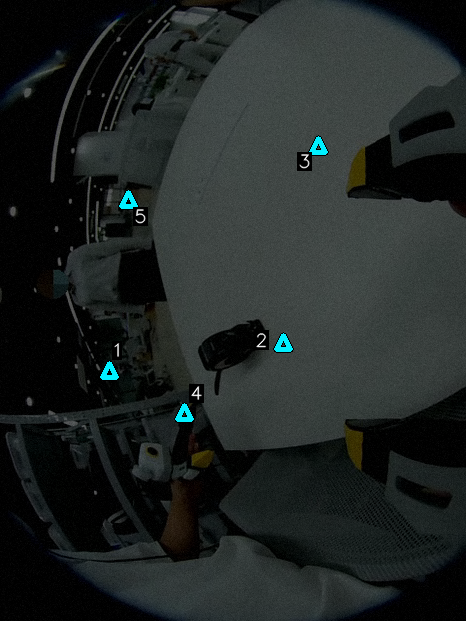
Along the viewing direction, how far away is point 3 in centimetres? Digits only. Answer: 19.0
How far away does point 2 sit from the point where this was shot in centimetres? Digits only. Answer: 28.2
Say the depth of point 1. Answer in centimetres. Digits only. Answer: 494.4
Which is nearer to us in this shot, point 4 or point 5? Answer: point 4
